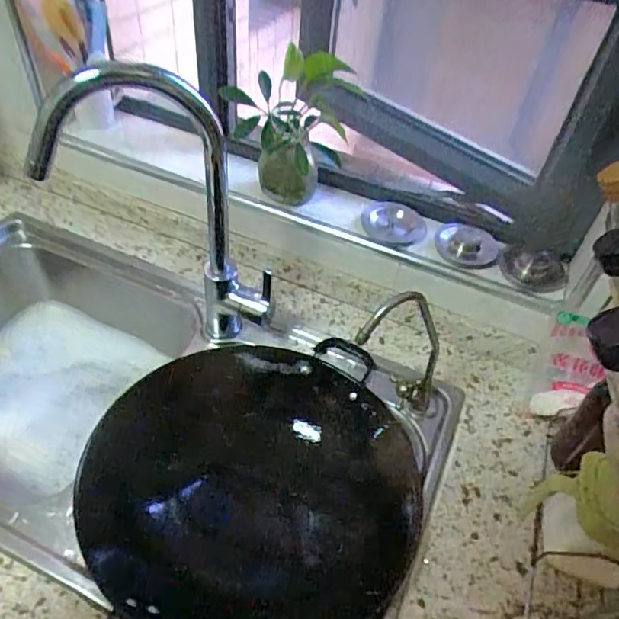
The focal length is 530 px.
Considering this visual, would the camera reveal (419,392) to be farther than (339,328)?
No

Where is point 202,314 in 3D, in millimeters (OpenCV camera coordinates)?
(-154, 7, 767)

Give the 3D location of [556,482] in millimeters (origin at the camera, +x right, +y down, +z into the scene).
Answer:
(223, 156, 482)

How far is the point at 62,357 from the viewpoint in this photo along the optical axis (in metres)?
0.85

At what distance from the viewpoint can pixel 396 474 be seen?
56.8cm

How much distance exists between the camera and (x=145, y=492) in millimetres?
521

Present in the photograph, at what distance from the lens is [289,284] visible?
797 mm

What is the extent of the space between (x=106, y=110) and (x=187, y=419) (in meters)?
0.54

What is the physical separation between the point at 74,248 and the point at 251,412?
404 mm

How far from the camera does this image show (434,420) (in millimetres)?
652

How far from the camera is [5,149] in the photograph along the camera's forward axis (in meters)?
0.88

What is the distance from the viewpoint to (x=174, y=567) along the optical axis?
1.624 ft

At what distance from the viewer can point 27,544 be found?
20.33 inches

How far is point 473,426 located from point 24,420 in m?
0.63

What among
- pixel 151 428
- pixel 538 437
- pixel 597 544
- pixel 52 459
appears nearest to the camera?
pixel 597 544

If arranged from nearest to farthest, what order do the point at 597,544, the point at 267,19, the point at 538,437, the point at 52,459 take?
the point at 597,544 < the point at 538,437 < the point at 52,459 < the point at 267,19

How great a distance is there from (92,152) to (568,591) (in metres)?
0.83

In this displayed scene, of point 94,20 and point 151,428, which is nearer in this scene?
point 151,428

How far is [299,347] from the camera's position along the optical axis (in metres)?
0.71

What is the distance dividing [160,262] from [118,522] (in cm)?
41.1

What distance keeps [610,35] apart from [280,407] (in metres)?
0.57

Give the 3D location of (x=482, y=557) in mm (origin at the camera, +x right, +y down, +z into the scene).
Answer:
(177, 255, 548)

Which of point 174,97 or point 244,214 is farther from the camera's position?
point 244,214
